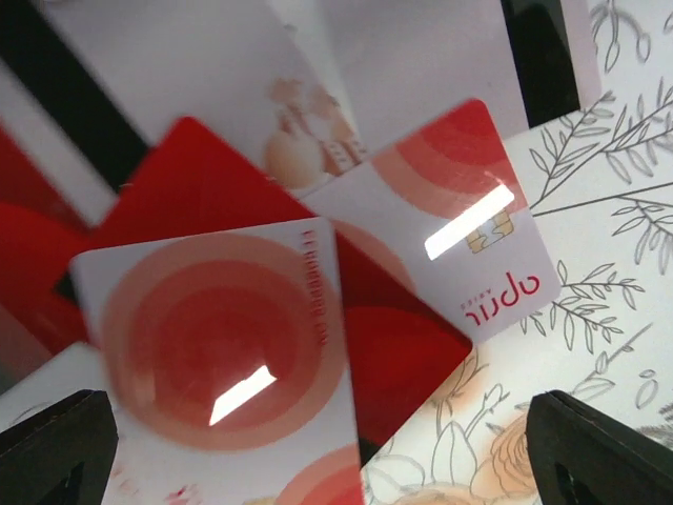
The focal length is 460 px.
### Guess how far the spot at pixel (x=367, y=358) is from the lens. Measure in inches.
4.3 in

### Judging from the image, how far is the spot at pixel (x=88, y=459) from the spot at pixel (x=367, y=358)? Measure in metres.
0.062 m

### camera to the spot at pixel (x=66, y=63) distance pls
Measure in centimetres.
8.3 cm

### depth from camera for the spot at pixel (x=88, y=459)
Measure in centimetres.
8.4 cm

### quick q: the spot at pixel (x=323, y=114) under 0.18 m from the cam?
Yes

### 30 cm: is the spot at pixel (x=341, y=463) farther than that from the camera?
No

